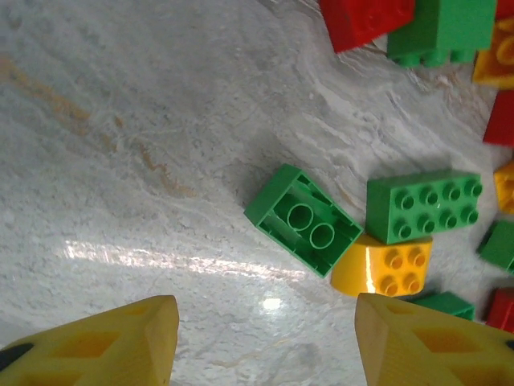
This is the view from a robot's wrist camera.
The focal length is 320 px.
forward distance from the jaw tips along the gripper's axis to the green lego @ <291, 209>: 6 centimeters
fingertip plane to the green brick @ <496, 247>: 11 centimeters
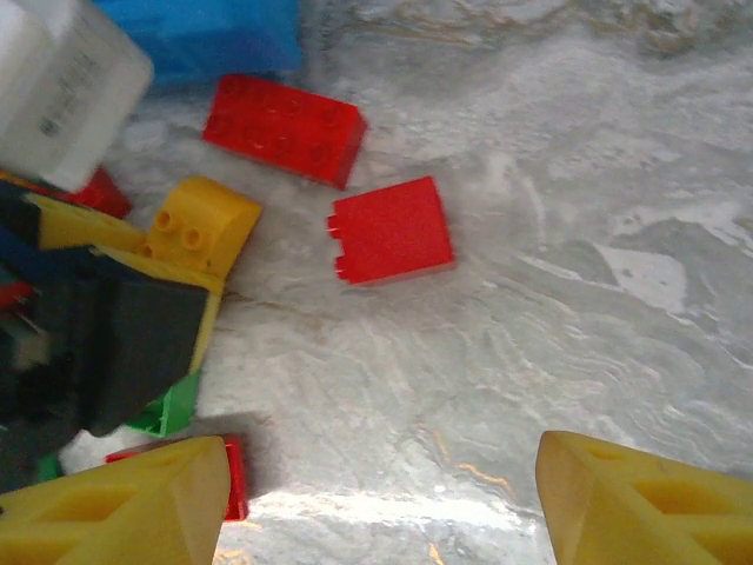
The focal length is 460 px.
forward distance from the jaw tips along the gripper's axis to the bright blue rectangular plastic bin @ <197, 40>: 12 centimeters
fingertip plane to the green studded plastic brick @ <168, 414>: 8 centimeters
